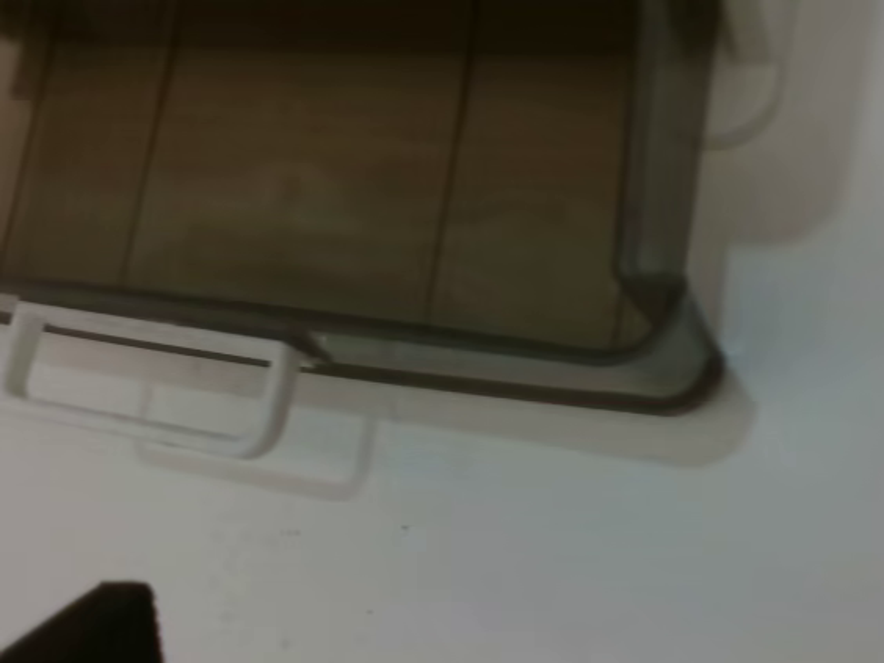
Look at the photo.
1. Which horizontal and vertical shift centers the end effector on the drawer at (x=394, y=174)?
42 mm to the left, 12 mm up
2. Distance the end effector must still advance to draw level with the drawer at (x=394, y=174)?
About 250 mm
